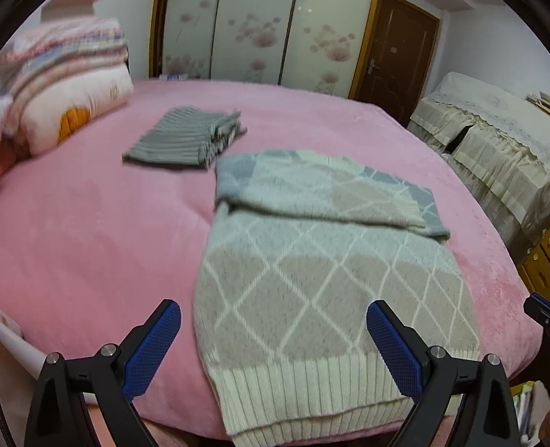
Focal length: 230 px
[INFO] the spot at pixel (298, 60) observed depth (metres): 1.8
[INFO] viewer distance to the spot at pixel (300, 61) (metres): 1.8
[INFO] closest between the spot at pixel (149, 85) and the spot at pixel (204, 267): spot at pixel (204, 267)
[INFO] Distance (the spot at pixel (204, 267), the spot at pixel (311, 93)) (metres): 1.5
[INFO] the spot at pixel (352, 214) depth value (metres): 0.4
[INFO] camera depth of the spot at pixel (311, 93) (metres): 1.4
